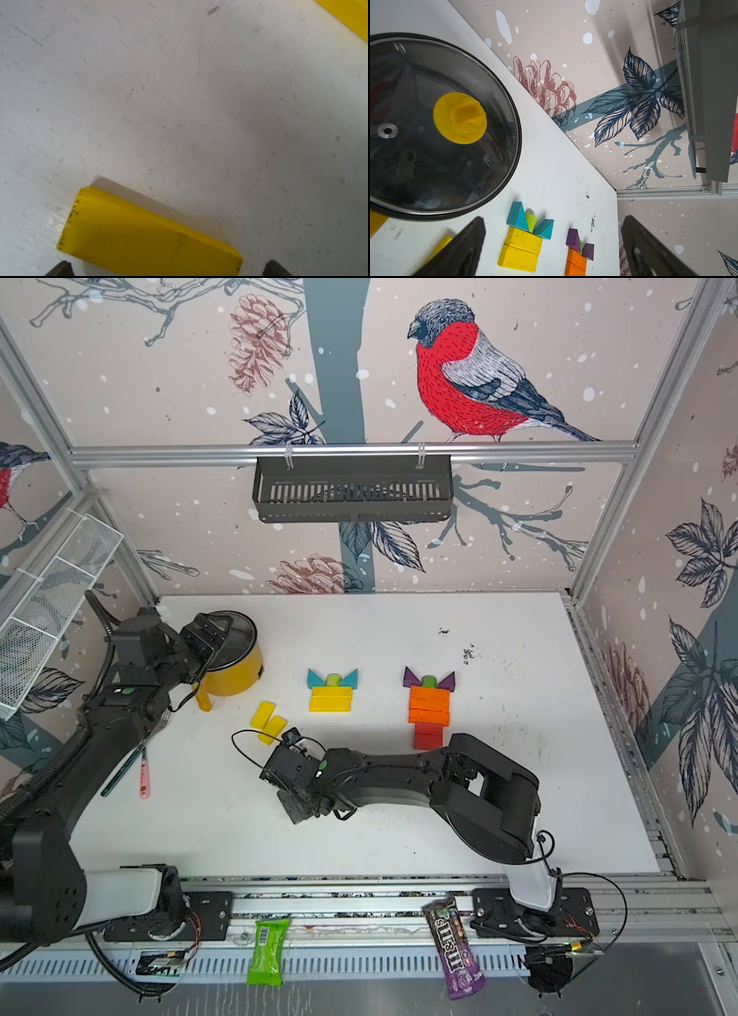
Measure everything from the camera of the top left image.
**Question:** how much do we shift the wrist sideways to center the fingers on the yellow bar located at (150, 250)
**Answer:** 0.9 cm to the left

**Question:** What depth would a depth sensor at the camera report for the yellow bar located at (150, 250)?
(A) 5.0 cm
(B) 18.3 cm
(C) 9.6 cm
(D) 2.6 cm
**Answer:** C

